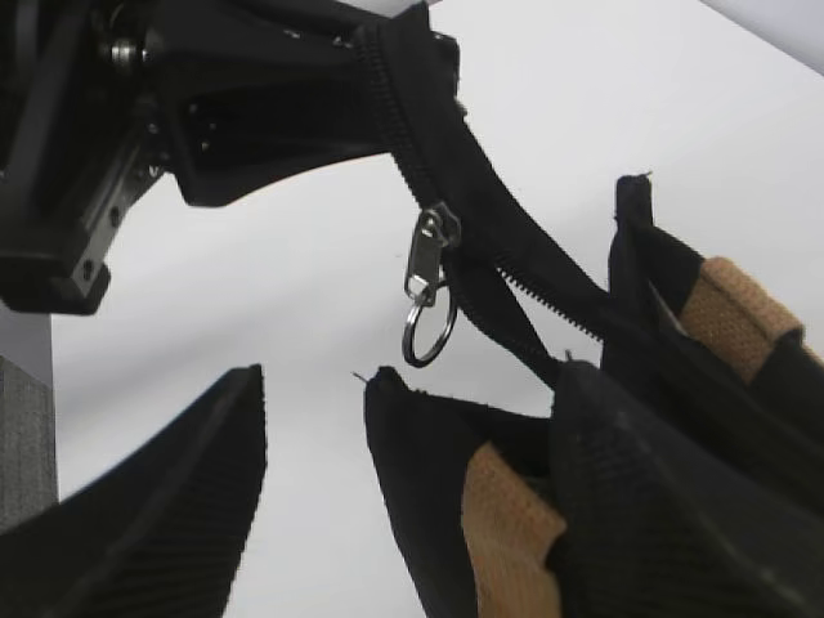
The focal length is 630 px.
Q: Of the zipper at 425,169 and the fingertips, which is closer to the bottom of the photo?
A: the fingertips
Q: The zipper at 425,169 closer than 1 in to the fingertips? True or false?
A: false
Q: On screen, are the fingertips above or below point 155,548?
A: above
